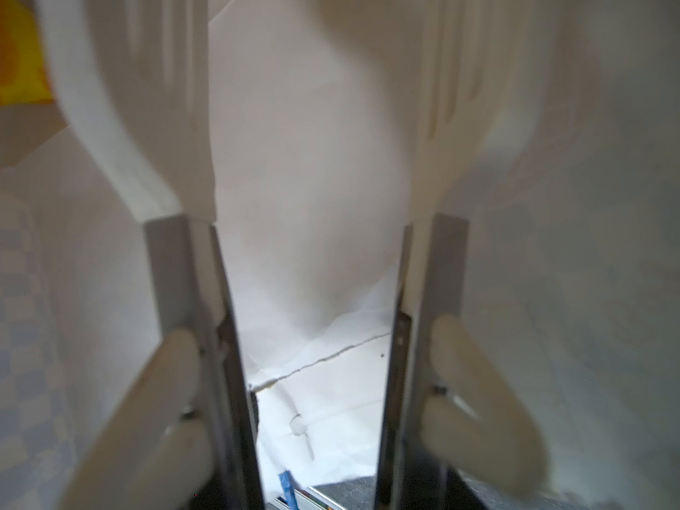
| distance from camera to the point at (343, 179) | 5.8 in |
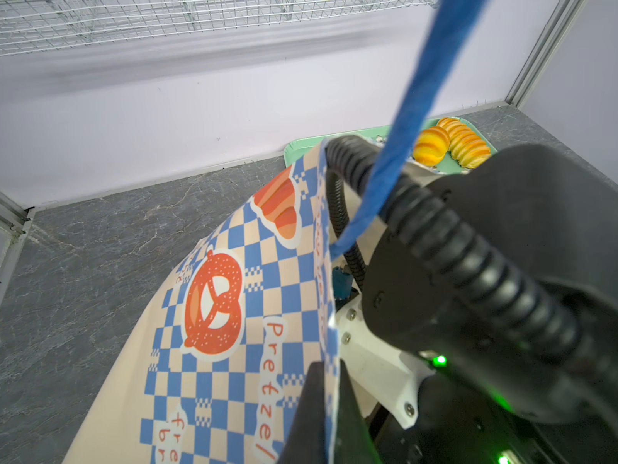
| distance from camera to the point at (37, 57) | 15.1 in |
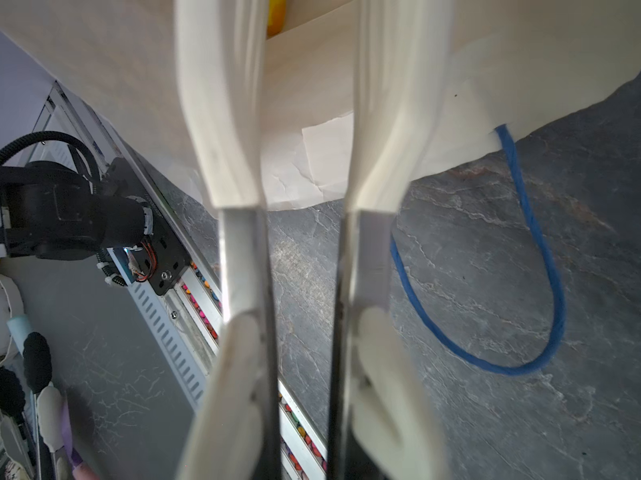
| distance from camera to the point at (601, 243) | 8.4 in |
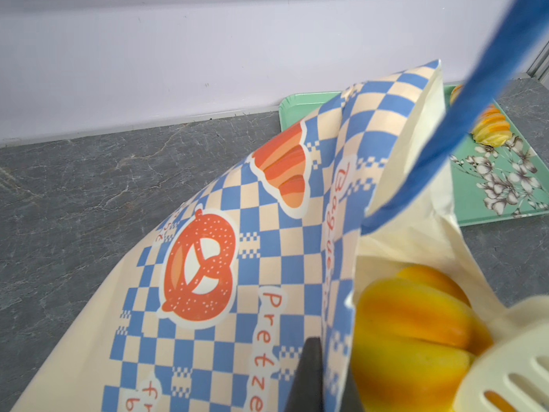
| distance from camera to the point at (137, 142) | 19.7 in |
